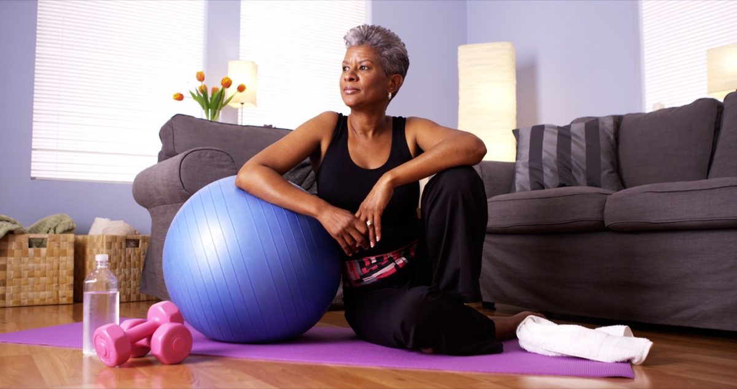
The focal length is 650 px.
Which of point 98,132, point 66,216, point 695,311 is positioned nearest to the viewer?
point 695,311

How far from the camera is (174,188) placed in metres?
2.67

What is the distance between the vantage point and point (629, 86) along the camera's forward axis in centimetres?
449

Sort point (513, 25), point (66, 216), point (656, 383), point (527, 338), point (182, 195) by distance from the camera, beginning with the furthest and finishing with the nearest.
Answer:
point (513, 25) → point (66, 216) → point (182, 195) → point (527, 338) → point (656, 383)

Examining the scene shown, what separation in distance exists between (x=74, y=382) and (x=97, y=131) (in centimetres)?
341

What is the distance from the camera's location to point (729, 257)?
6.83 ft

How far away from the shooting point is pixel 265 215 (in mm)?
1741

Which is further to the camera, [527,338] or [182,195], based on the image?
[182,195]

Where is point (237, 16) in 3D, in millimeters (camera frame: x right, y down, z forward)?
(-1019, -1384, 5035)

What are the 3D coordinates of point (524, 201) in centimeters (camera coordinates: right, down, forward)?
(67, 3, 279)

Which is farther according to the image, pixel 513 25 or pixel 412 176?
pixel 513 25

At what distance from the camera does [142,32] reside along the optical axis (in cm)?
468

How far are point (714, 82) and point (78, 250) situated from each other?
3647 mm

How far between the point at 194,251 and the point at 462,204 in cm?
73

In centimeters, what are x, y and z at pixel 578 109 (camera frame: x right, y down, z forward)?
(157, -63, 485)

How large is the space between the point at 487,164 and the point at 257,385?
2.28 metres

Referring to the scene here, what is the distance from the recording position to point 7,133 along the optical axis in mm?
4105

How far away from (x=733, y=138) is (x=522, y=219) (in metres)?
0.95

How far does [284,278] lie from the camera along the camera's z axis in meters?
1.71

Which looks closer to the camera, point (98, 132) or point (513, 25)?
point (98, 132)

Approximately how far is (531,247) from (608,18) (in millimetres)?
2607

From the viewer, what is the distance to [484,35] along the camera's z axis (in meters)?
5.82

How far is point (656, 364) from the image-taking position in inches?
64.6
